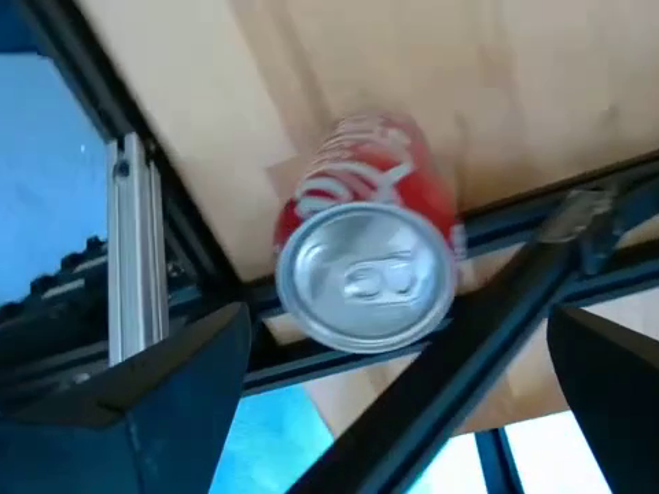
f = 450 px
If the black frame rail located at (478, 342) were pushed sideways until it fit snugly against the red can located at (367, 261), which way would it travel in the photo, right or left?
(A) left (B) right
(A)
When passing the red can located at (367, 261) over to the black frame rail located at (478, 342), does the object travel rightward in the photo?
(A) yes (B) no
(A)
